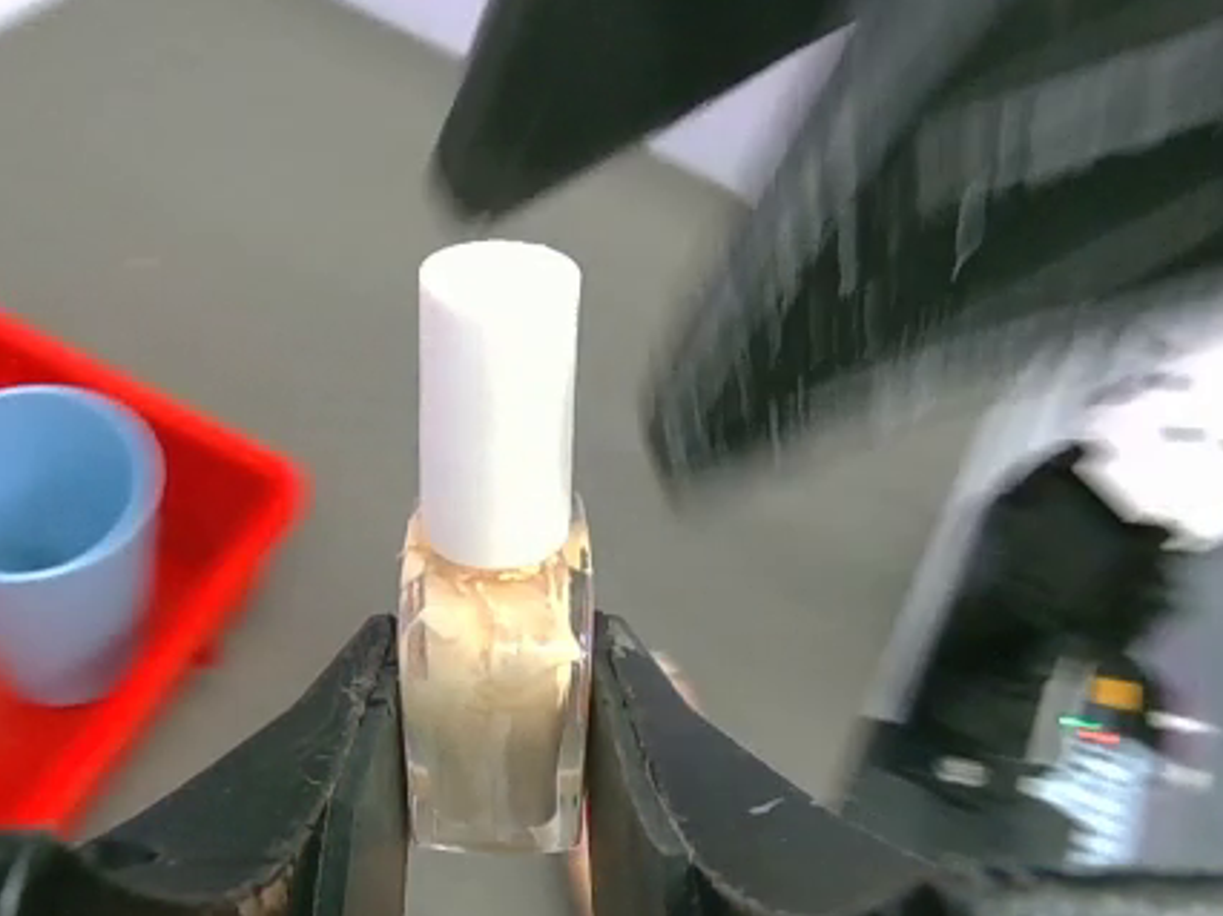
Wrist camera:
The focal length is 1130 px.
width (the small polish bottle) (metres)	0.02
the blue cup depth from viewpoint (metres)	0.46
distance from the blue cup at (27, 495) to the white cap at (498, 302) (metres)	0.41
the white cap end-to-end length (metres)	0.03
